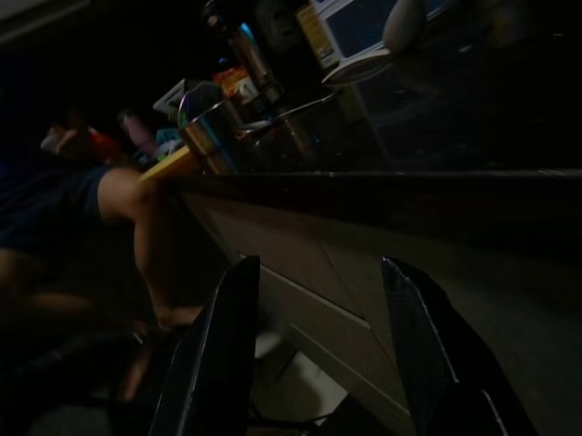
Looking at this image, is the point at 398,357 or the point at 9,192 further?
the point at 9,192

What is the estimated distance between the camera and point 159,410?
6.5cm

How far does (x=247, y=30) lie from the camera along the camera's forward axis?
832 mm

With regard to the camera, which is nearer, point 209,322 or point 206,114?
point 209,322

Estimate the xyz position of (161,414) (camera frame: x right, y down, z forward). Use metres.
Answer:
(-0.023, 0.036, 0.064)

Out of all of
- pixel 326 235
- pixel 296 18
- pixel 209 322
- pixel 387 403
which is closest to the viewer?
pixel 209 322

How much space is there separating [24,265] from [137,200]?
32.8cm

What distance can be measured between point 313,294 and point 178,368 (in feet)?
1.482

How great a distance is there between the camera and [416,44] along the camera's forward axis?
445 mm

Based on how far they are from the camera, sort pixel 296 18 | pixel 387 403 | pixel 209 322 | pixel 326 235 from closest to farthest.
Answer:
pixel 209 322 → pixel 326 235 → pixel 387 403 → pixel 296 18

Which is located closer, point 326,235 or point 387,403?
point 326,235

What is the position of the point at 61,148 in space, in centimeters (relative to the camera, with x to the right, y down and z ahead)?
(-69.4, -19.4, 109.4)

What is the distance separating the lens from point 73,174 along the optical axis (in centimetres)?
97.0

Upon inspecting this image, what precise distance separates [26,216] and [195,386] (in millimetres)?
1045

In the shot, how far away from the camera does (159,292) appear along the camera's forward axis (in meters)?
0.891

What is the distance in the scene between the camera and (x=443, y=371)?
70mm

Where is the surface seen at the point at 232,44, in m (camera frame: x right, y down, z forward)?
(-0.139, -0.396, 0.858)

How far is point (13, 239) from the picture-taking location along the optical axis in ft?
2.845

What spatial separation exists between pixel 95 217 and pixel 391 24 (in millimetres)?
816

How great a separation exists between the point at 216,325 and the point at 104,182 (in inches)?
35.25

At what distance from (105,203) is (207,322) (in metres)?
0.885

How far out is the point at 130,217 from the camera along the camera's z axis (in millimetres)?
853

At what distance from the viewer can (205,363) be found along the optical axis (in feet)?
0.231
